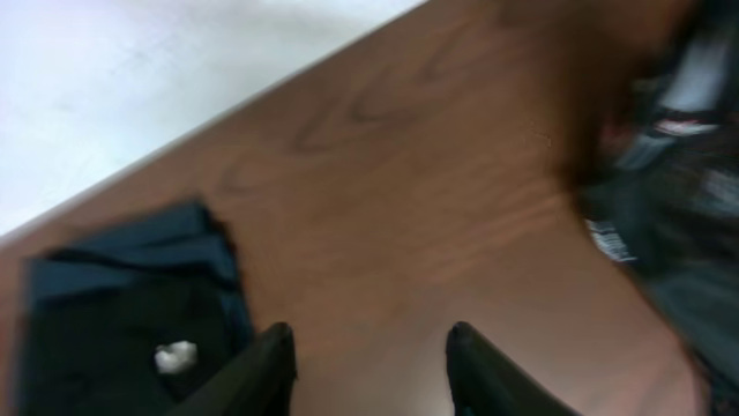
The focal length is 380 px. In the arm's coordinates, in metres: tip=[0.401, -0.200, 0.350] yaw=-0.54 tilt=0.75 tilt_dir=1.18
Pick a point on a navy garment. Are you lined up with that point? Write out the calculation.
Navy garment: at (134, 290)
Going straight down, the gripper lands at: (410, 322)
Offset right in the picture ≈ -0.301 m
Offset up in the picture ≈ 0.030 m
Picture right, in the arm's axes = (cos(yaw), sin(yaw)) = (cos(-0.54), sin(-0.54)) = (0.858, -0.514)
Picture up, in the arm's axes = (-sin(yaw), cos(yaw)) = (0.514, 0.858)
Move = offset right · picture right + offset up · picture up = -0.301 · (0.858, -0.514) + 0.030 · (0.514, 0.858) = (-0.243, 0.180) m
Goal = tip + move = (0.401, -0.200) + (-0.243, 0.180) = (0.158, -0.020) m
Distance to move = √((-0.243)² + 0.180²) = 0.302 m
Lined up (within 0.02 m)? 0.302 ≥ 0.02, so no
